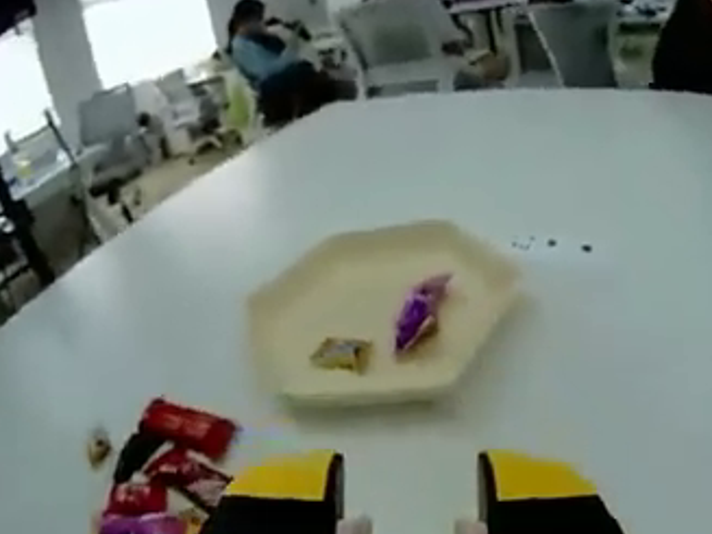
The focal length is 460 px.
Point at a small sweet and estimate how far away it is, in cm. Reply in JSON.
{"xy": [340, 354], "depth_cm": 31.9}
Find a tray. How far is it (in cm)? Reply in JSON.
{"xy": [345, 293], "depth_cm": 39.8}
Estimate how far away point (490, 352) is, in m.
0.309
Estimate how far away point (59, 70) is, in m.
3.477
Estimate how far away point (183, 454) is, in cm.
25.7
